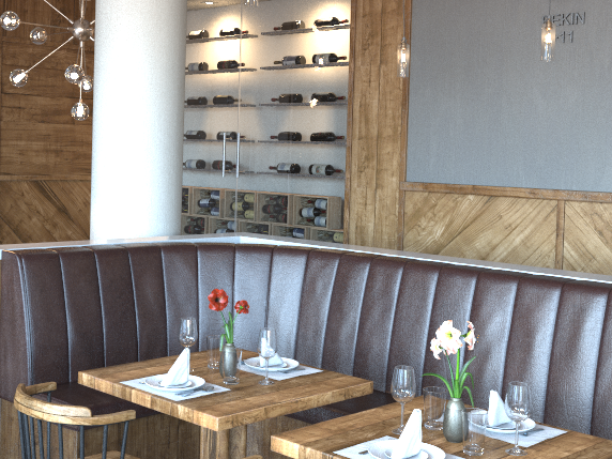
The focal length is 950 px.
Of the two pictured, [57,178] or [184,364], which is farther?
[57,178]

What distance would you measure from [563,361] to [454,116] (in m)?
3.32

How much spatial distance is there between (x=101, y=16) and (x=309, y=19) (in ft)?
8.74

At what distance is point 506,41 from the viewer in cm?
684

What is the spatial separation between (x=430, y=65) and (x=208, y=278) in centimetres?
295

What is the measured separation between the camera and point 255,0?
518 centimetres

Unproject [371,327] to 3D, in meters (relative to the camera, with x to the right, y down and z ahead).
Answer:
(0.33, 0.50, 4.87)

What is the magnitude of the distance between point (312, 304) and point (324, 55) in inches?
137

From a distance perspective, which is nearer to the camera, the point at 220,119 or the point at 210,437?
the point at 210,437

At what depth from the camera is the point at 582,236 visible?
651 centimetres

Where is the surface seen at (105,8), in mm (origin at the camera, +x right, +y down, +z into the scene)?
(-1264, -1396, 5857)

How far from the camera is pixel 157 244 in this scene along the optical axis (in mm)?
5251

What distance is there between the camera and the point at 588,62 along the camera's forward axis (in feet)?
21.1

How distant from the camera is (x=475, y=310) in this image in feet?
14.8

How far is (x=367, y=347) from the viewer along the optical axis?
4.87 meters

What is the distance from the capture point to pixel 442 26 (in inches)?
284

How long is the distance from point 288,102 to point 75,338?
4123 mm

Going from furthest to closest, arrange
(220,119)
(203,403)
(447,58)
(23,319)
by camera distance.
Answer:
(220,119)
(447,58)
(23,319)
(203,403)

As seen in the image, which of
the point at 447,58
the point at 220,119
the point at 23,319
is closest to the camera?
the point at 23,319

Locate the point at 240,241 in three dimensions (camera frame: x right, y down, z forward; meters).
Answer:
(-0.41, 0.07, 5.88)

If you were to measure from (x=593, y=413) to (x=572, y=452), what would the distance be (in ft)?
3.46

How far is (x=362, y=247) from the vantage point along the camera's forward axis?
542 cm

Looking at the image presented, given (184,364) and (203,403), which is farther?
(184,364)
